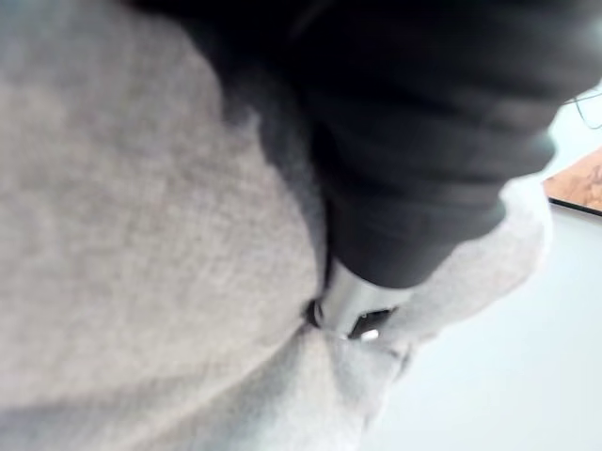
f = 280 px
What is the distance between the camera and the surface at (570, 49) in mm?
Answer: ~49 millimeters
What's the range from the camera to the surface at (431, 317) in mm?
Answer: ~105 millimeters
How far away does the surface at (306, 163) sit from the point where this was shot in mm?
Answer: ~70 millimeters
